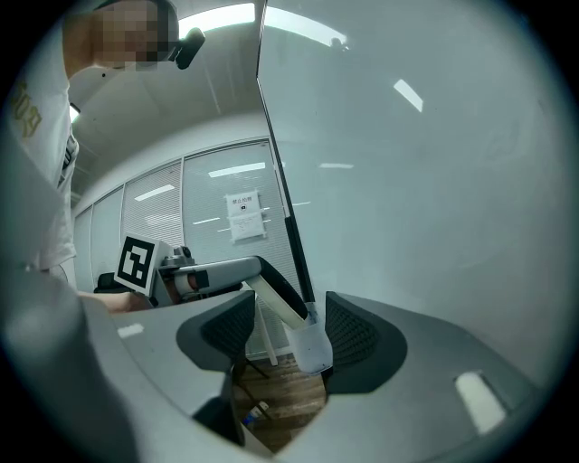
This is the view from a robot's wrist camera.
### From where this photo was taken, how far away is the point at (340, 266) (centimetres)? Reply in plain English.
From the viewpoint of this photo, the point at (340, 266) is 14.3cm away.

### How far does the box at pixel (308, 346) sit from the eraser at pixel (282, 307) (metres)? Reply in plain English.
A straight line from the eraser at pixel (282, 307) to the box at pixel (308, 346) would be 0.076m long.

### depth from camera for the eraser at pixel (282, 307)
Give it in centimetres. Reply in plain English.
The z-distance from the camera to the eraser at pixel (282, 307) is 15.8cm.

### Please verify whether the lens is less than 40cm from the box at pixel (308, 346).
yes

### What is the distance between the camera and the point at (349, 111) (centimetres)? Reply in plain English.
The point at (349, 111) sits 7.8cm from the camera.

